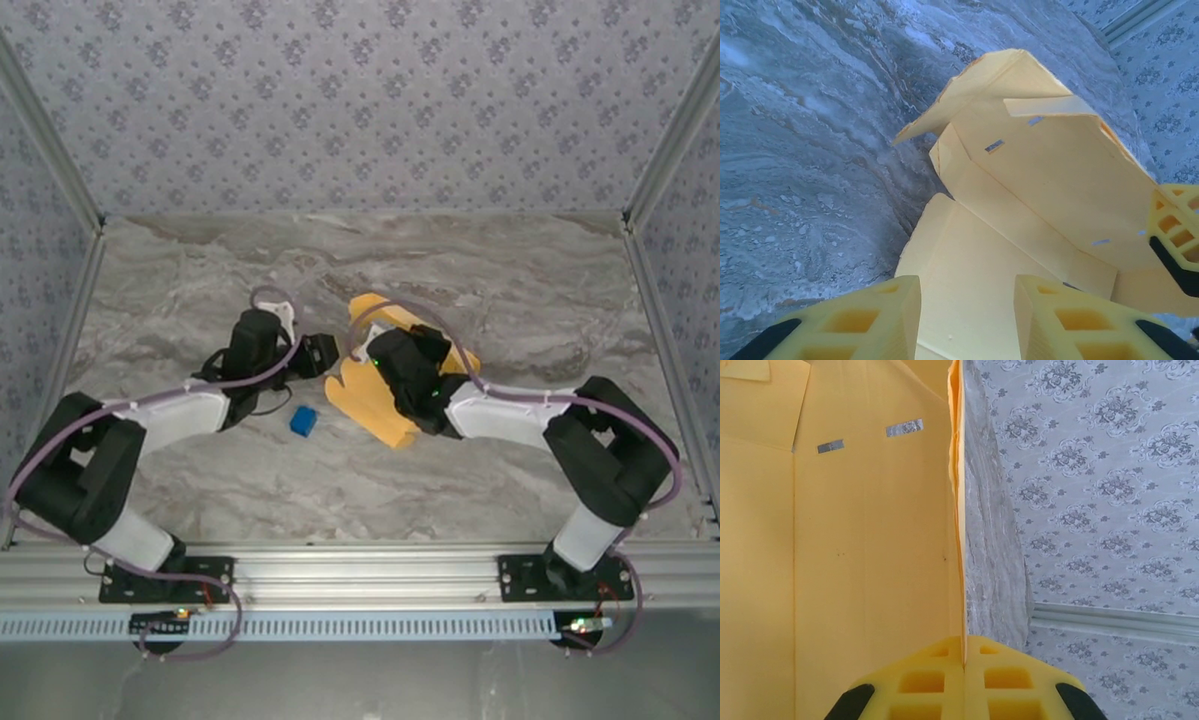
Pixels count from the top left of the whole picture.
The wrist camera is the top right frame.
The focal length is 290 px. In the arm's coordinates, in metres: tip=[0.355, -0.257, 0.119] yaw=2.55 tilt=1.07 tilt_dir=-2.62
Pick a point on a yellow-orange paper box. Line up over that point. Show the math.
Yellow-orange paper box: pixel (1041, 173)
Going straight down, the gripper lands at: (855, 305)
Offset right in the picture ~ 0.113 m
Offset up in the picture ~ 0.097 m
Picture right, in the arm's axes = (cos(yaw), sin(yaw)) = (cos(2.55), sin(2.55)) = (-0.830, 0.558)
Picture up, in the arm's axes = (-sin(yaw), cos(yaw)) = (-0.558, -0.830)
Move = offset right * picture right + offset up * picture up = 0.113 * (-0.830, 0.558) + 0.097 * (-0.558, -0.830) = (-0.148, -0.017) m
Target = tip + move = (0.355, -0.257) + (-0.148, -0.017) = (0.207, -0.274) m
Length of the move = sqrt((-0.148)**2 + (-0.017)**2) = 0.149 m
Already lined up (within 0.02 m)? 0.149 >= 0.02, so no
